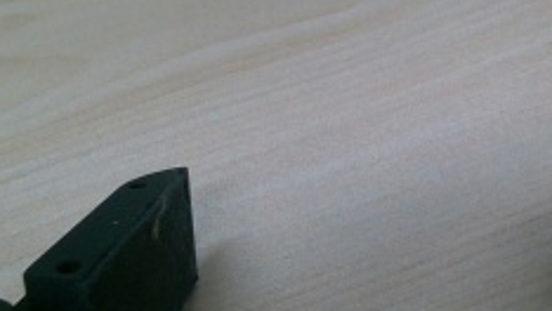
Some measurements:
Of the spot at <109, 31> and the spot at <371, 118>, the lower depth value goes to the spot at <371, 118>.
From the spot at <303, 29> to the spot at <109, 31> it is 5.1 centimetres.
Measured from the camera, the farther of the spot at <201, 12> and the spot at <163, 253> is the spot at <201, 12>.
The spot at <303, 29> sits 13.5 centimetres from the camera.
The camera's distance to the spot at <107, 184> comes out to 11.8 centimetres.
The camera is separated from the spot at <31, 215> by 11.6 centimetres.
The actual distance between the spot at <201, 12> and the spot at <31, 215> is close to 6.6 centimetres.
